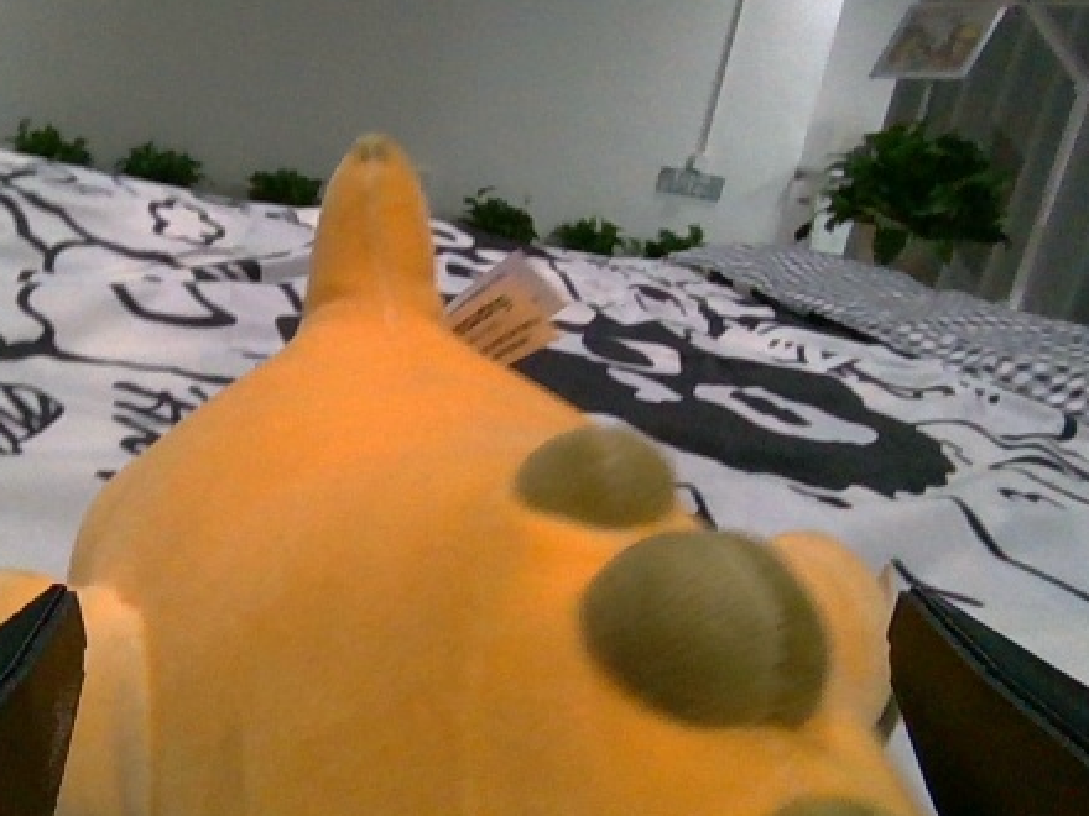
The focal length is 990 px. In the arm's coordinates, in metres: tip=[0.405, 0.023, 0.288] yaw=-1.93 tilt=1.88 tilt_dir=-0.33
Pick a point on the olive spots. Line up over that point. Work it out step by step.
Olive spots: pixel (709, 629)
Where the gripper would land: (476, 622)
Gap right in the picture: about 0.018 m
Gap up in the picture: about -0.016 m
Picture right, in the arm's axes = (cos(yaw), sin(yaw)) = (cos(-1.93), sin(-1.93)) = (-0.352, -0.936)
Picture up, in the arm's axes = (-sin(yaw), cos(yaw)) = (0.936, -0.352)
Move = gap right * picture right + gap up * picture up = 0.018 * (-0.352, -0.936) + (-0.016) * (0.936, -0.352) = (-0.021, -0.011) m
Target = tip + move = (0.405, 0.023) + (-0.021, -0.011) = (0.384, 0.012) m
Length of the move = sqrt((-0.021)^2 + (-0.011)^2) = 0.024 m
Lined up before the move (within 0.02 m)? 0.024 >= 0.02, so no
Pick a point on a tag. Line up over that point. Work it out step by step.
Tag: pixel (503, 305)
Where the gripper would land: (476, 622)
Gap right in the picture: about 0.018 m
Gap up in the picture: about 0.165 m
Picture right, in the arm's axes = (cos(yaw), sin(yaw)) = (cos(-1.93), sin(-1.93)) = (-0.352, -0.936)
Picture up, in the arm's axes = (-sin(yaw), cos(yaw)) = (0.936, -0.352)
Move = gap right * picture right + gap up * picture up = 0.018 * (-0.352, -0.936) + 0.165 * (0.936, -0.352) = (0.148, -0.075) m
Target = tip + move = (0.405, 0.023) + (0.148, -0.075) = (0.553, -0.052) m
Length of the move = sqrt(0.148^2 + (-0.075)^2) = 0.166 m
Lined up before the move (within 0.02 m)? 0.166 >= 0.02, so no
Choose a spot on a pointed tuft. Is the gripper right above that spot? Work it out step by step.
Pointed tuft: pixel (374, 223)
Where the gripper would land: (476, 622)
Gap right in the picture: about -0.018 m
Gap up in the picture: about 0.149 m
Picture right, in the arm's axes = (cos(yaw), sin(yaw)) = (cos(-1.93), sin(-1.93)) = (-0.352, -0.936)
Picture up, in the arm's axes = (-sin(yaw), cos(yaw)) = (0.936, -0.352)
Move = gap right * picture right + gap up * picture up = -0.018 * (-0.352, -0.936) + 0.149 * (0.936, -0.352) = (0.146, -0.036) m
Target = tip + move = (0.405, 0.023) + (0.146, -0.036) = (0.551, -0.013) m
Length of the move = sqrt(0.146^2 + (-0.036)^2) = 0.150 m
Lined up (within 0.02 m)? 0.150 >= 0.02, so no
